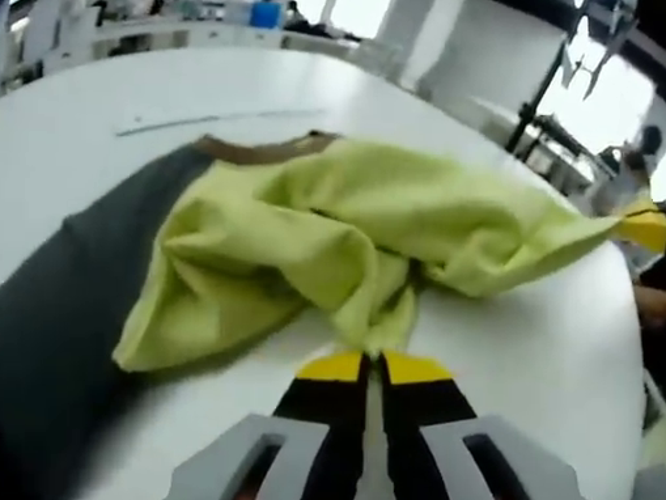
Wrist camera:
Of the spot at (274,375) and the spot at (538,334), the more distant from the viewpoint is the spot at (538,334).
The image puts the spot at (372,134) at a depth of 35 cm.
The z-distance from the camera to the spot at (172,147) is 22 cm.
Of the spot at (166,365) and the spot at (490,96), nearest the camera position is the spot at (166,365).
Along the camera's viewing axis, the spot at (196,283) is 10 cm out.
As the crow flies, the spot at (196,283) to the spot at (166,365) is 4 cm.
